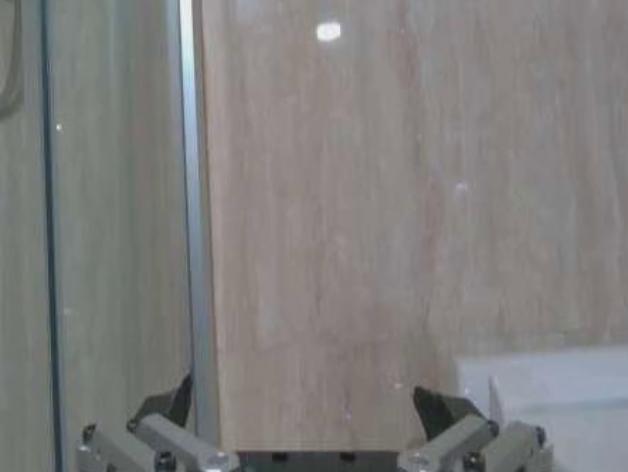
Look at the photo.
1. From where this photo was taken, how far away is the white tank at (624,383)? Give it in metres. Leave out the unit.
0.48
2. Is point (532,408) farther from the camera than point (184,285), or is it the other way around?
point (184,285)
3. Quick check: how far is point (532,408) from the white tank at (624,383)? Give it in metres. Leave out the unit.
0.10
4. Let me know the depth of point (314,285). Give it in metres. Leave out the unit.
0.78
